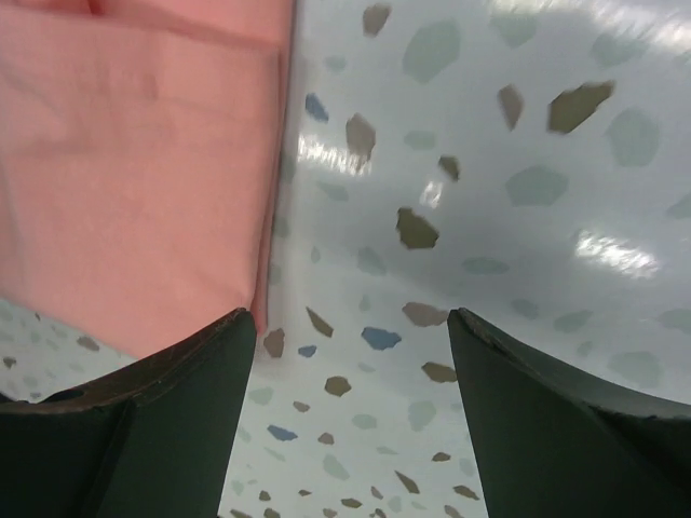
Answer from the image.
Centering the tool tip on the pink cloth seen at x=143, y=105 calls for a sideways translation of 9 centimetres left.
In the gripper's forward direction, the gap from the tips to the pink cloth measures 8 centimetres.
